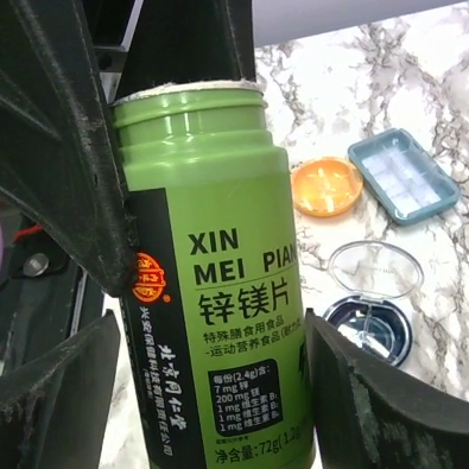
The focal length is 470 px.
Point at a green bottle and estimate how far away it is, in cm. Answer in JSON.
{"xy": [214, 311], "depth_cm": 10.5}
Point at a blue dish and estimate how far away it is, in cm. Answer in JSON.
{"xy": [404, 176], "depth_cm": 47.2}
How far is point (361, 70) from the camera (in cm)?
59.1
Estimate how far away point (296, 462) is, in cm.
12.1
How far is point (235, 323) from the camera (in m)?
0.107
